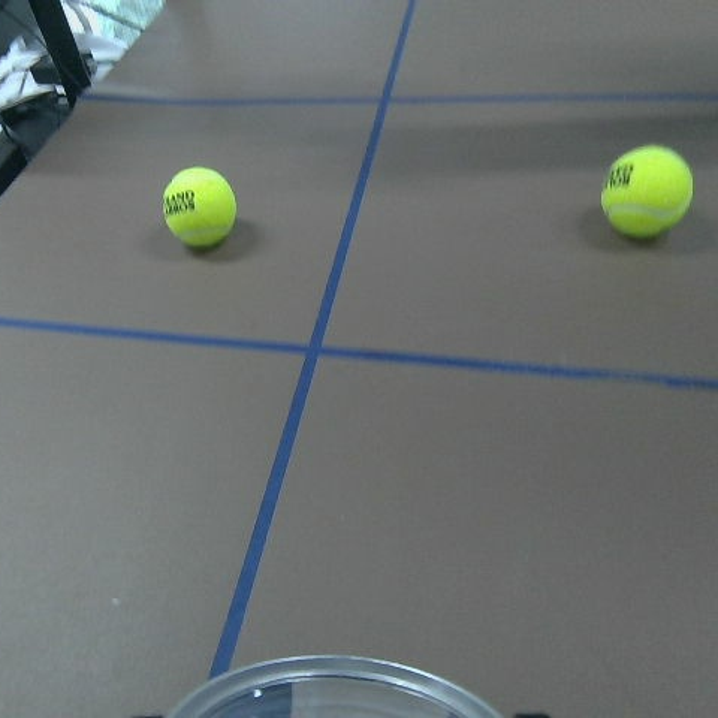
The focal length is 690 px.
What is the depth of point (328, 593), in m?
0.413
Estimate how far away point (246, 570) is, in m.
0.429
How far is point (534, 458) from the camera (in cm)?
46.0
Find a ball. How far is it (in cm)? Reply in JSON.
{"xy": [649, 186], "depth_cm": 55.6}
